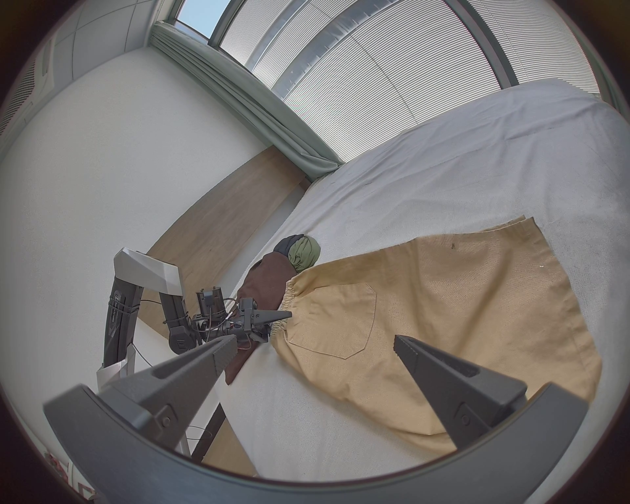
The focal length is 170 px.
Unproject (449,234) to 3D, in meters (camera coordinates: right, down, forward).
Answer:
(0.180, -0.024, 0.190)

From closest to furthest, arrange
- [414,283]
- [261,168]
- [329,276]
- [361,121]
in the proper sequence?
[414,283] → [329,276] → [361,121] → [261,168]

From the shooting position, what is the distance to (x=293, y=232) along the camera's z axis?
0.798 m

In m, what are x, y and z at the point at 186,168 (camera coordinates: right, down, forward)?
(-0.808, -0.530, 0.850)

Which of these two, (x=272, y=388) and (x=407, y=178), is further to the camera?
(x=407, y=178)

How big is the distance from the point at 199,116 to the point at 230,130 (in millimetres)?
279

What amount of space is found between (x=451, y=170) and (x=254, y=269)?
0.684 metres

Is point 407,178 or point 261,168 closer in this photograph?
point 407,178

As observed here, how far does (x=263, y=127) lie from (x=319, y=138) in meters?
0.437

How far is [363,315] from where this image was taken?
239 mm

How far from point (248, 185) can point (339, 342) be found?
1.136 metres

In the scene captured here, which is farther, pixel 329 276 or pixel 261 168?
pixel 261 168

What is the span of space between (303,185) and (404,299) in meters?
1.355

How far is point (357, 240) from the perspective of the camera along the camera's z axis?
1.362ft

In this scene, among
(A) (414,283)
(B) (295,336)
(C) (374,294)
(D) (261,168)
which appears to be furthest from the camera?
(D) (261,168)

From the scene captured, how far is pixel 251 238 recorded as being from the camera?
1.033m

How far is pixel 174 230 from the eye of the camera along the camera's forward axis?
0.751m

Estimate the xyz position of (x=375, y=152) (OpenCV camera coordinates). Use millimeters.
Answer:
(355, -580, 871)

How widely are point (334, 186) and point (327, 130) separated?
56.7 cm

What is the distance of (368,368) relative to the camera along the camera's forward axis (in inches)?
6.74

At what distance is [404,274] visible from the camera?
8.67 inches

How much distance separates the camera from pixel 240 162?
1.101m

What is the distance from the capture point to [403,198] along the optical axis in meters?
0.393
